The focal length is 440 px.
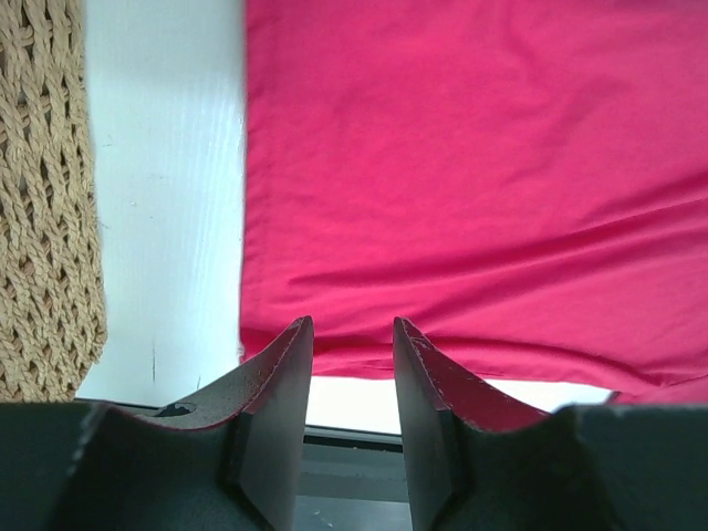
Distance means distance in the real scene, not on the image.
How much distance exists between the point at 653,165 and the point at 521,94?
0.359ft

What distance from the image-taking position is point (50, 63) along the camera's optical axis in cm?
19.7

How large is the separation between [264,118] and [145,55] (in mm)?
68

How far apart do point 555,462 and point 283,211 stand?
26.7cm

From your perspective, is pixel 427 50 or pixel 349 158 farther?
pixel 349 158

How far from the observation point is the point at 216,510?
6.4 cm

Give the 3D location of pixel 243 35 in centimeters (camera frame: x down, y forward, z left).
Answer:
(-12.3, 22.3, 5.8)

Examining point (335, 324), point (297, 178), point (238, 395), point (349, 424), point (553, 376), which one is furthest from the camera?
point (349, 424)

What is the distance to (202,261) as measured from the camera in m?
0.315

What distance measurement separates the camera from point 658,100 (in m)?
0.254

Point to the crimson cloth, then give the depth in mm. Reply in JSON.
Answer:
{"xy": [476, 166], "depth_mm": 277}

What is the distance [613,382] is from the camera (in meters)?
0.443

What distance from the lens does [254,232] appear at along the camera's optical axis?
30.2 centimetres

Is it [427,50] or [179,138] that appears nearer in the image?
[427,50]

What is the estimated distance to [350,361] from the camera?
38.8 centimetres

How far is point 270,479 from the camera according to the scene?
0.089m

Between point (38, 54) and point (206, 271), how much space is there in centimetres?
16.6

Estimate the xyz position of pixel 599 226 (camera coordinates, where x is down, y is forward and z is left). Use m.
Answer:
(-0.033, 0.309, -0.174)
